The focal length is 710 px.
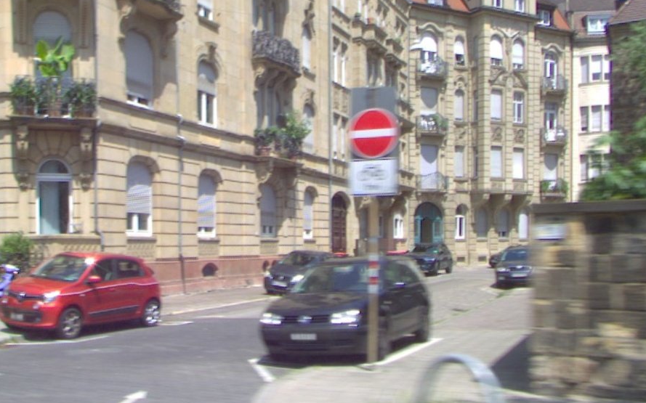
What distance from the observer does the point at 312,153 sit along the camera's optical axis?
3395cm

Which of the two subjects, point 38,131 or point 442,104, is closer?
point 38,131

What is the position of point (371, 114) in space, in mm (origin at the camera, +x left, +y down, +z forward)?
(-572, -1042, 9317)

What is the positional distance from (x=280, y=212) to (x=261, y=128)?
11.5 feet

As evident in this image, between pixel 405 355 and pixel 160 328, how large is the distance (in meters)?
6.07

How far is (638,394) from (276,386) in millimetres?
3636

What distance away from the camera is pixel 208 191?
25.3 metres

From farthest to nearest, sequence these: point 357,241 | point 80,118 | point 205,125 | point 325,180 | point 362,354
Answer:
point 357,241, point 325,180, point 205,125, point 80,118, point 362,354

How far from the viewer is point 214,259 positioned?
25.0 meters

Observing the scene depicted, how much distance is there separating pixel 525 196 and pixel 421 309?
43.4m

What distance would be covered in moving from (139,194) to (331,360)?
11972 mm

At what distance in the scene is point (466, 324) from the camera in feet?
53.6

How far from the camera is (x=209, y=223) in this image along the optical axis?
82.9 feet

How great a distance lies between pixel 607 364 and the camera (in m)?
7.34

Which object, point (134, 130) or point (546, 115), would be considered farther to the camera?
point (546, 115)

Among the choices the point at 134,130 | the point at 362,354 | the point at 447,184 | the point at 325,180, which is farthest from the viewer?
the point at 447,184

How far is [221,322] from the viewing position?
15865mm

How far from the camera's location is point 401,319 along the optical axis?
10.8 m

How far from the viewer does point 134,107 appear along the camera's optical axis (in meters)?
20.5

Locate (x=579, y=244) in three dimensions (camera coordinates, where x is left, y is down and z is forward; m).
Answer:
(-2.41, 0.42, 7.39)

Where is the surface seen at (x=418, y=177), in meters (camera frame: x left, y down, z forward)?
(-6.07, -1.46, 49.07)

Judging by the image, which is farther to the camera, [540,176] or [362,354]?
[540,176]

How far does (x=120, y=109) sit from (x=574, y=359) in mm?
15584
